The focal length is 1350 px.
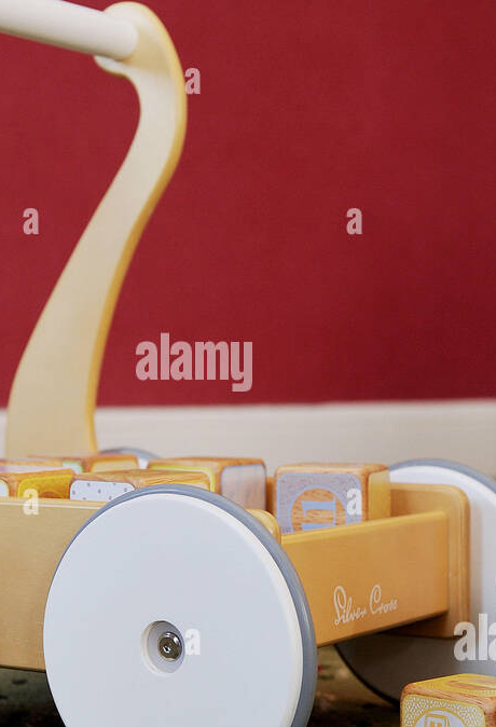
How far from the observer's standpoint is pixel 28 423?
1.40m

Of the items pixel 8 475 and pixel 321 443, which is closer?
pixel 8 475

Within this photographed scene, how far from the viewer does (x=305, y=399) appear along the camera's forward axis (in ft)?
9.63

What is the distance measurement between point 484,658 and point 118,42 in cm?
70

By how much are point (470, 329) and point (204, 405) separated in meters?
0.67

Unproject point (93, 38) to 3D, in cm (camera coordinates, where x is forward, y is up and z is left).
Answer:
(133, 32, 15)

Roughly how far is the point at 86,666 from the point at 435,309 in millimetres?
2177

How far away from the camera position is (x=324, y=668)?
4.75 ft

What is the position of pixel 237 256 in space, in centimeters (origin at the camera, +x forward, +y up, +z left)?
(286, 22, 2)

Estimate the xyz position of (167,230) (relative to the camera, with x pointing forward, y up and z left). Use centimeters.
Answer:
(279, 27, 17)

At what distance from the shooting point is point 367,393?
3003 mm

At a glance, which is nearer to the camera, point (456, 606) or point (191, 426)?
point (456, 606)

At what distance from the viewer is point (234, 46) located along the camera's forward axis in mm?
2842

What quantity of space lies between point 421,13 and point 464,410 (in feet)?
2.88

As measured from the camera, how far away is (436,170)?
9.97 feet

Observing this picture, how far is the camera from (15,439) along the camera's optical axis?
4.61 ft

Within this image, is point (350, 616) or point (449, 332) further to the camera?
point (449, 332)

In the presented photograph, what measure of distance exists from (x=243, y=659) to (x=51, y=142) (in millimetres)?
1942

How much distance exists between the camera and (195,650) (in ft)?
3.02

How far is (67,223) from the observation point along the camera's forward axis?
272cm

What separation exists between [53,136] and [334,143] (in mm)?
620
